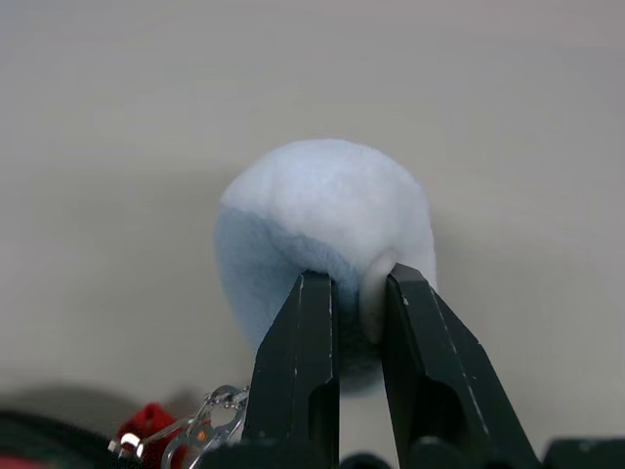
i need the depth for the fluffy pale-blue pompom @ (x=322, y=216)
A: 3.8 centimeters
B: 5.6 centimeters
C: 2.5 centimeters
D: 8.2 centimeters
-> D
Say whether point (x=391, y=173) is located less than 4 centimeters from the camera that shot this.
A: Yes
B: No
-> B
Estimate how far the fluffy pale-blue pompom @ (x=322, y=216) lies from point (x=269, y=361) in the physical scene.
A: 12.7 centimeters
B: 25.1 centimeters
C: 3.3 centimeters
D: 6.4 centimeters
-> C
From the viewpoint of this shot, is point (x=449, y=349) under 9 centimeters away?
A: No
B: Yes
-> B
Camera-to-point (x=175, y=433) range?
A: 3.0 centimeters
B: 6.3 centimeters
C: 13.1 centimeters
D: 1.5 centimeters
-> C
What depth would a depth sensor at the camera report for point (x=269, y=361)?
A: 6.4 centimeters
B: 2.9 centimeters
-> A
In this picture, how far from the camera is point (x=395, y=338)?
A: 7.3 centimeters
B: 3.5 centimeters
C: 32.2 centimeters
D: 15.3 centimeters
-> A
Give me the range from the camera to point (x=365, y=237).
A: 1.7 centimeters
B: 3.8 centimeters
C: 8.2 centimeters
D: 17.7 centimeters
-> C
